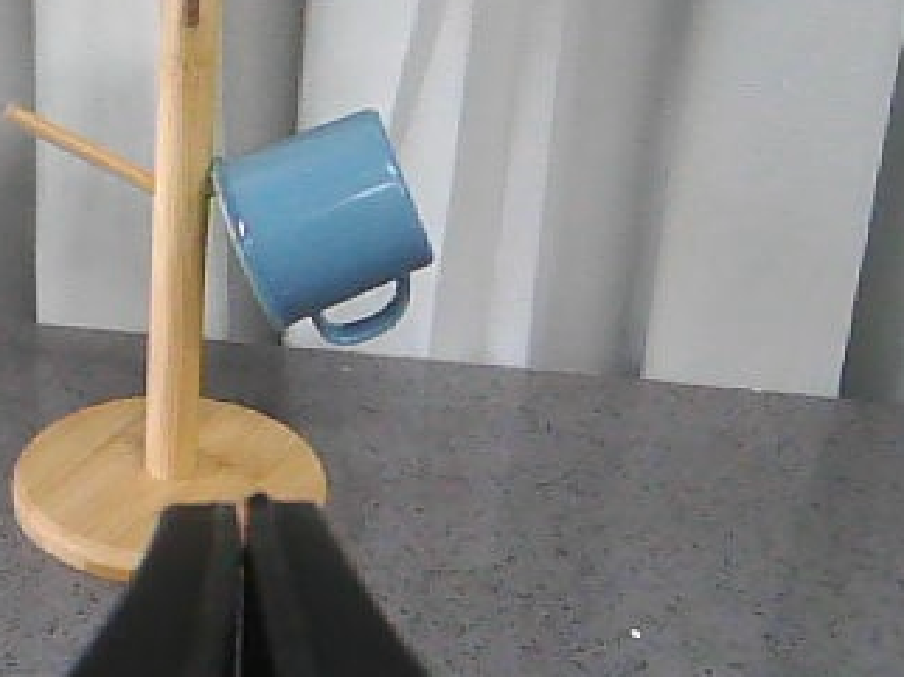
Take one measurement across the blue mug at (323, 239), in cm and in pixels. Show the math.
Real span ≈ 6.7 cm
Edges: (243, 267), (413, 208)
Span in the image = √((413 - 243)² + (267 - 208)²) = 180 px
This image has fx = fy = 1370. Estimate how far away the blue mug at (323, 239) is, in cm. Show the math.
Depth = focal length × real span / span in the image = 1370 × 6.7 / 180 = 51.0 cm
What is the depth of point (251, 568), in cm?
10.0
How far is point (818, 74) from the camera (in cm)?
62.2
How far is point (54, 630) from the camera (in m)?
0.497
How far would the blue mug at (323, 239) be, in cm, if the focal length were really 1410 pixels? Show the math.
Depth = focal length × real span / span in the image = 1410 × 6.7 / 180 = 52.5 cm
